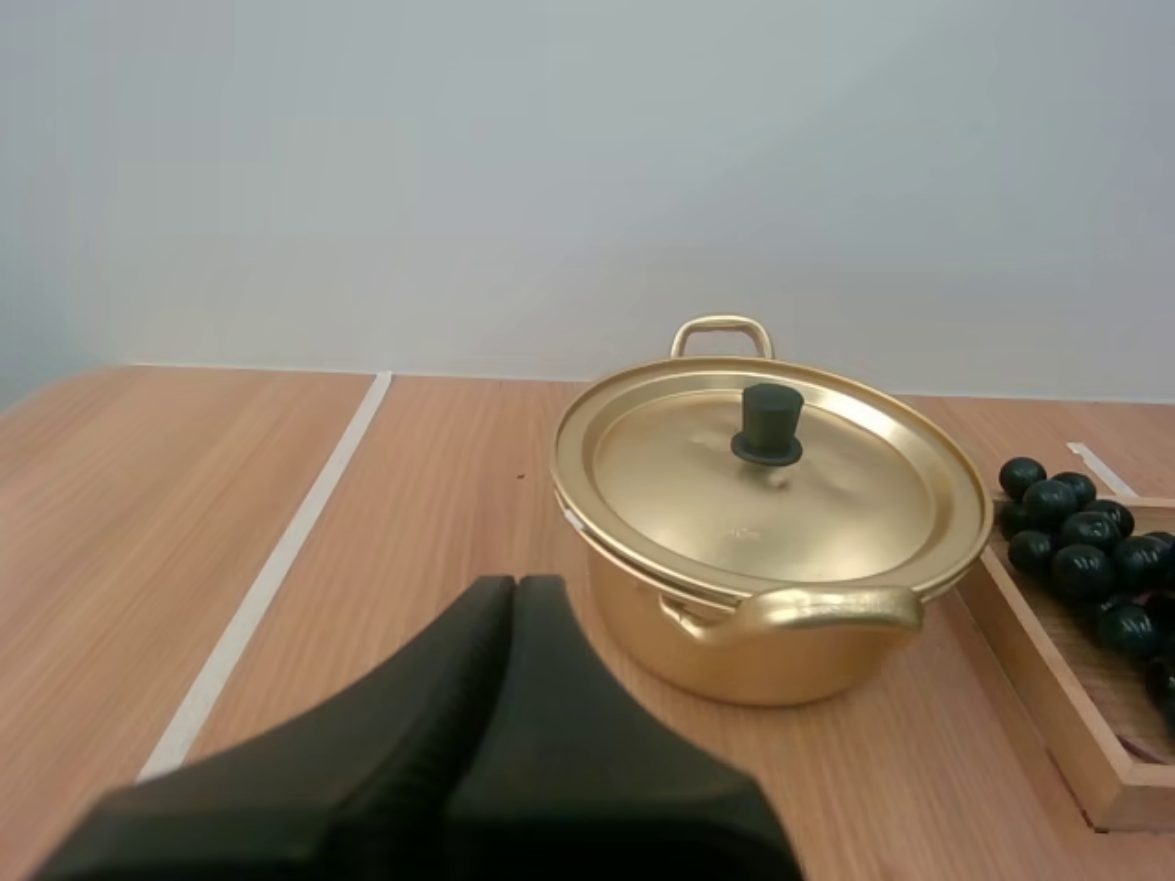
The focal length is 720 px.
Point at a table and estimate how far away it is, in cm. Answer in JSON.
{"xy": [186, 478], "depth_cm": 38.7}
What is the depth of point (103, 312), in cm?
48.3
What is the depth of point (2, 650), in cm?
28.2
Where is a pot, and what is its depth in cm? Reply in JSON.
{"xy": [735, 646], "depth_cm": 23.1}
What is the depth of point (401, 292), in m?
0.47
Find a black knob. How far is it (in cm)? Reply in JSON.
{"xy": [770, 423], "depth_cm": 27.2}
